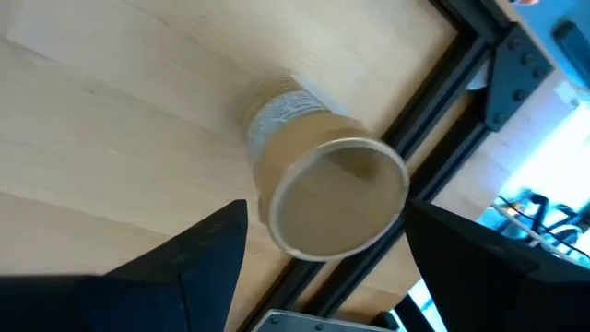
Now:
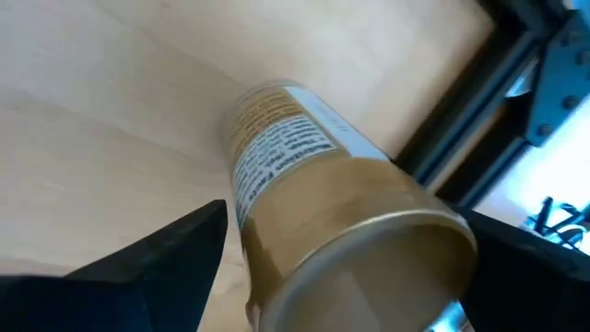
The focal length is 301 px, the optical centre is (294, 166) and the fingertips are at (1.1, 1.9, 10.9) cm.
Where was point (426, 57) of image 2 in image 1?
[404, 56]
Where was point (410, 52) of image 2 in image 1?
[390, 51]
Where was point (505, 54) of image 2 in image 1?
[464, 55]
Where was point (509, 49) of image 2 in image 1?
[467, 51]
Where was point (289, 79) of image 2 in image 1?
[287, 68]
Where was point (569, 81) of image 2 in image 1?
[517, 78]
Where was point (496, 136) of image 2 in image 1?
[463, 123]
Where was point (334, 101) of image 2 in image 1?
[328, 89]
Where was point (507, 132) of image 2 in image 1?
[471, 119]
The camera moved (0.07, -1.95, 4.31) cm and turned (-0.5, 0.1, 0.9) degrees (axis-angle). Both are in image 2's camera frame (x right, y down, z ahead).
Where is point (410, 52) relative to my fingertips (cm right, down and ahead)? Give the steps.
Same point in image 1: (390, 51)
Lens distortion: small
With the camera's turn undone = (390, 51) rotated by (0.5, -0.1, -0.9) degrees = (388, 47)
Parallax in x = 388 - 410 = -22 px
Pixels from centre = 388 - 294 = 94 px
Depth = (focal length * move right - pixels from centre * move ahead) / parallax = (301 * 0.07 - 94 * 4.31) / (-22) = (21.07 - 405.14) / (-22) = -384.07 / (-22) = 17.5 cm
Right of the camera = (x - centre x) * depth / focal length = (410 - 294) * 17.5 / 301 = 6.7 cm
Down from the camera = (y - centre y) * depth / focal length = (52 - 166) * 17.5 / 301 = -6.6 cm
Offset = (right, down, depth) - fingertips = (6.7, -6.6, 17.5) - (1.1, 1.9, 10.9) = (5.6, -8.5, 6.6) cm
Would the fingertips close on that exact spot? no
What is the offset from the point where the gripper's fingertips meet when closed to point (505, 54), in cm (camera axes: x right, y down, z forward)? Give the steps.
Same point in image 1: (464, 55)
Lens distortion: small
With the camera's turn undone = (464, 55) rotated by (0.5, -0.1, -0.9) degrees = (462, 49)
Parallax in x = 462 - 505 = -43 px
Pixels from centre = 462 - 294 = 168 px
Depth = (focal length * move right - pixels from centre * move ahead) / parallax = (301 * 0.07 - 168 * 4.31) / (-43) = (21.07 - 724.08) / (-43) = -703.01 / (-43) = 16.3 cm
Right of the camera: about 11.6 cm
Down from the camera: about -6.1 cm
Offset = (right, down, depth) - fingertips = (11.6, -6.1, 16.3) - (1.1, 1.9, 10.9) = (10.5, -8.0, 5.4) cm
Would the fingertips close on that exact spot? no
